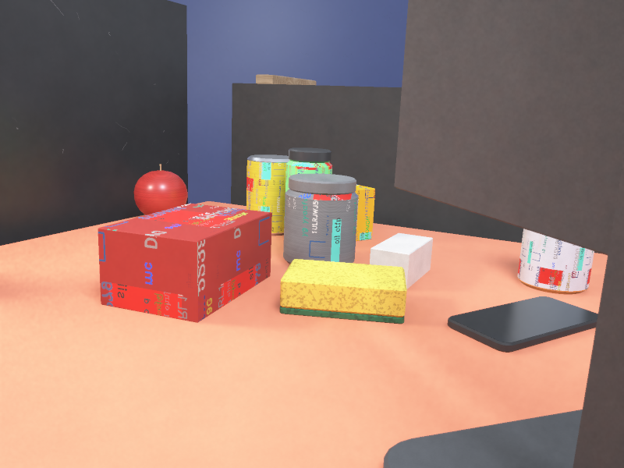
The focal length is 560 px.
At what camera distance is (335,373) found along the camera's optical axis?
40.1cm

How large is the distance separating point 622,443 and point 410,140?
0.250 meters

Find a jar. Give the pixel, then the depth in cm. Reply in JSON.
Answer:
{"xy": [320, 218], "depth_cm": 62.7}

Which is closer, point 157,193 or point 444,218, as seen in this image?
point 157,193

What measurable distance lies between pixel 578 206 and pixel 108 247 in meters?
0.383

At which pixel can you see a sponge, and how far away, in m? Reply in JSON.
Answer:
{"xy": [344, 291], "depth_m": 0.497}

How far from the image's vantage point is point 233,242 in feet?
1.724

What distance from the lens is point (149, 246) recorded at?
48.2 cm

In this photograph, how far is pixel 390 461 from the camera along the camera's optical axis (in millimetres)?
287

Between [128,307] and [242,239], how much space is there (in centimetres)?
12.1

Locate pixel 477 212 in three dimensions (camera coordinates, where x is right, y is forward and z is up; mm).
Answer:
(99, 336, 13)

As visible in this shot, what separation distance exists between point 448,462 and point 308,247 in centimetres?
37.1

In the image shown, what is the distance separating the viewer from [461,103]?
0.349 metres

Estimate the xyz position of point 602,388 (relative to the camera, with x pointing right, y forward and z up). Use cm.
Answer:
(11.3, 22.0, -6.0)

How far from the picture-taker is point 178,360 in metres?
0.409

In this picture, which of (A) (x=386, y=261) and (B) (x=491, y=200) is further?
(A) (x=386, y=261)

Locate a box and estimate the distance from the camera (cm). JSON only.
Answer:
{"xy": [184, 260], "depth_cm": 47.2}

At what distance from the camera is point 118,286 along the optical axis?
1.645 feet

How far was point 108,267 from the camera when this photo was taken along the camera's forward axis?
1.643ft

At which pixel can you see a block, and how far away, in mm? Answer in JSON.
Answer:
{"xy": [405, 255], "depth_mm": 585}

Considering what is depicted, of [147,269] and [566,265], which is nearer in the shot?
[147,269]
